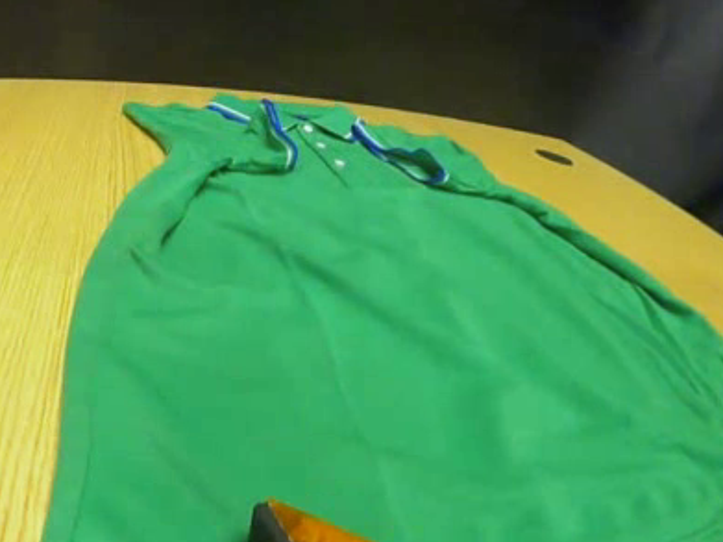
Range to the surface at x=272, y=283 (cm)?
27.9
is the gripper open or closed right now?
Can't tell, only a small orange and black tip shows at the bottom edge.
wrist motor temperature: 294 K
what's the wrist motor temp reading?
294 K
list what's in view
polo shirt, wooden table, orange and black tip at the bottom edge
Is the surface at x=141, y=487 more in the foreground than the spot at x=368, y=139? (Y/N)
Y
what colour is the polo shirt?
green
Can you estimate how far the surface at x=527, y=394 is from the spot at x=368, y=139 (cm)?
32.5
